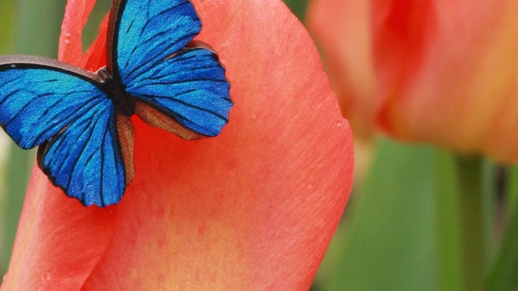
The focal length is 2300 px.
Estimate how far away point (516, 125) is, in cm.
40.4
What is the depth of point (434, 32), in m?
0.403
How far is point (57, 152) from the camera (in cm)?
26.2
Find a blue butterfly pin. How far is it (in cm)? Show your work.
Pixel: (116, 92)
Edge pixels: (22, 147), (198, 27)
Size in pixels = sqrt((198 - 22)^2 + (147 - 27)^2) = 213 px
True size ≈ 2.4 cm
Depth = focal length * true size / size in pixels = 2300 * 2.4 / 213 = 25.9 cm
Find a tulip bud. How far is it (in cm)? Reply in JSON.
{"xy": [167, 284], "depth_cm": 27.1}
